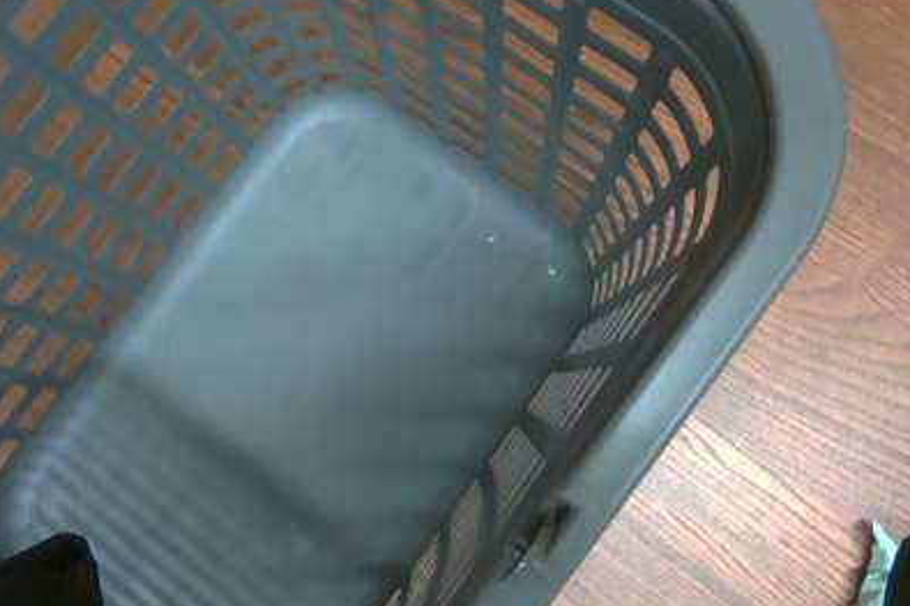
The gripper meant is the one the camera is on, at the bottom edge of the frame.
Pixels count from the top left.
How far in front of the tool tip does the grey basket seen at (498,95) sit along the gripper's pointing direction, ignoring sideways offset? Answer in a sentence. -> The forward distance from the fingertips along the tool axis to the grey basket seen at (498,95) is 0.297 meters.
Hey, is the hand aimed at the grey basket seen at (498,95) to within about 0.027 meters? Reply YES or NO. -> YES
